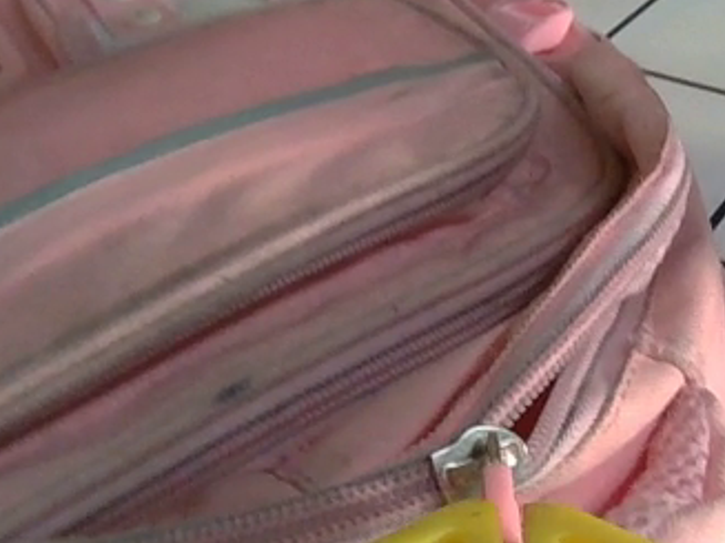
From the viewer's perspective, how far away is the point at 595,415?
0.171 metres

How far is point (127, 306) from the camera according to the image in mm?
207

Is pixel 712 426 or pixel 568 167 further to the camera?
pixel 568 167

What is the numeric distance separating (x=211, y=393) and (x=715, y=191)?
19.4 cm

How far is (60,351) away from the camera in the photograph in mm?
201

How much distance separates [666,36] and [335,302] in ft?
0.834

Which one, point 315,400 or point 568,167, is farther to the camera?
point 568,167

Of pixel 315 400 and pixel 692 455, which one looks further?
pixel 315 400

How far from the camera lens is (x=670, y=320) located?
0.187 m

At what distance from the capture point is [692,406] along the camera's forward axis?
177 millimetres

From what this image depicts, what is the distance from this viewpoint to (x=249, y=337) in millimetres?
212

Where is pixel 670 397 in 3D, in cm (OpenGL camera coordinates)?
(6.4, -2.7, -17.7)

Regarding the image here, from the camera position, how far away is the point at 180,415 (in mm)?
198

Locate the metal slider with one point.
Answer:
[480,457]

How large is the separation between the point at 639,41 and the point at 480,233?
20.8cm

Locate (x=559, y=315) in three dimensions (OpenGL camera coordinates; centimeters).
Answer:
(4.2, -0.9, -18.2)

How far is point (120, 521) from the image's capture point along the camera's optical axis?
19.0 cm

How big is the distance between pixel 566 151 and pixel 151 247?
0.382 ft
